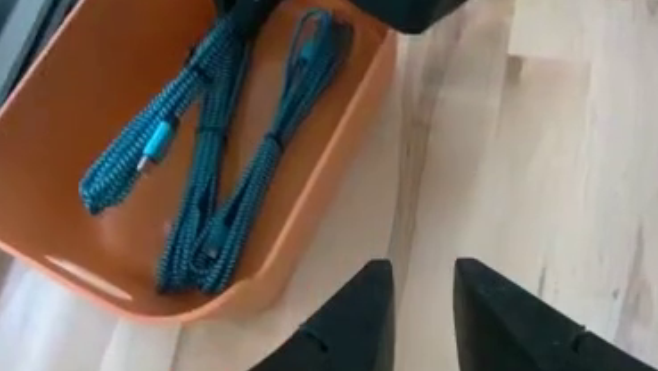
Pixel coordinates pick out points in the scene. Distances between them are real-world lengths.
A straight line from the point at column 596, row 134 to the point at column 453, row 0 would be one hundred twenty-six millimetres long.
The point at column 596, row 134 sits two hundred eighty-two millimetres from the camera.
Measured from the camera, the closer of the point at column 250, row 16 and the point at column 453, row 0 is the point at column 453, row 0.
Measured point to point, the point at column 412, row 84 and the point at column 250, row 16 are ninety-seven millimetres apart.
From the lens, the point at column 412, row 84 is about three hundred seventeen millimetres away.
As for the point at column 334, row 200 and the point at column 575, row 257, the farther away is the point at column 334, row 200.
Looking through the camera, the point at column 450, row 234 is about two hundred eighty-two millimetres away.
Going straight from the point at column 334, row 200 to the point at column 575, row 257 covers one hundred twenty-two millimetres.
